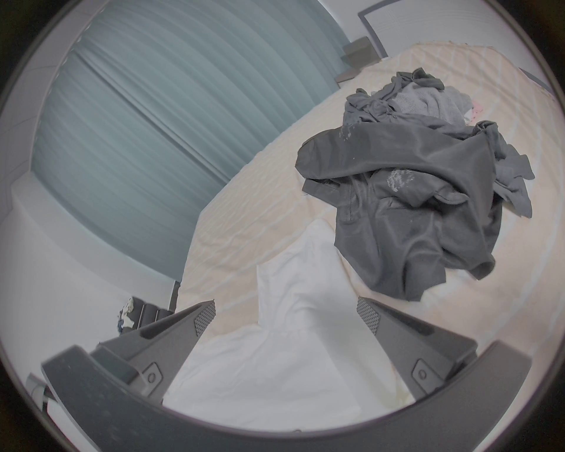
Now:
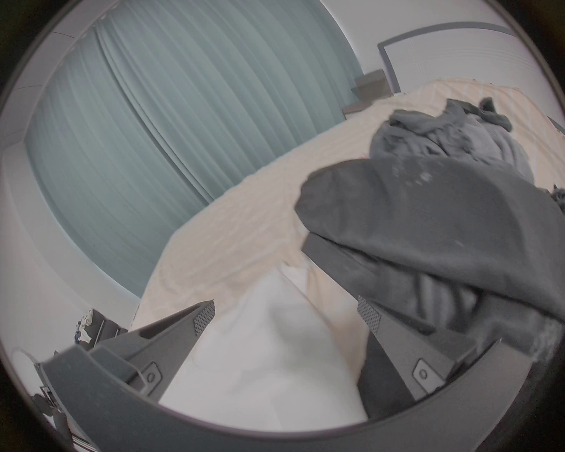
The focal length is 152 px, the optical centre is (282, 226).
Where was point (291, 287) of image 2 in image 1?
[297, 209]
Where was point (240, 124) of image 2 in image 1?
[243, 108]
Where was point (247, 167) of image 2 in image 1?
[255, 146]
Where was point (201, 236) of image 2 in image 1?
[229, 204]
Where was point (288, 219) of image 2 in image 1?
[293, 176]
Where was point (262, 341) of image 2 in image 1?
[284, 239]
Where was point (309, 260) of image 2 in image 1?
[307, 194]
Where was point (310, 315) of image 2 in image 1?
[308, 218]
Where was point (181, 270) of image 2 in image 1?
[219, 230]
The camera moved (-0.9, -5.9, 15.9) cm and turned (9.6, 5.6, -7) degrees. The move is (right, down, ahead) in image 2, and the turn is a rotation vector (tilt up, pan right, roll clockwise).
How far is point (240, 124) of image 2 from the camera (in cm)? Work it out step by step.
In image 1: (243, 108)
Lens distortion: too large to triangulate
Depth by eye: about 91.8 cm
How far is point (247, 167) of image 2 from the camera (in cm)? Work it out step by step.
In image 1: (255, 146)
Lens distortion: too large to triangulate
Depth by eye: about 108.0 cm
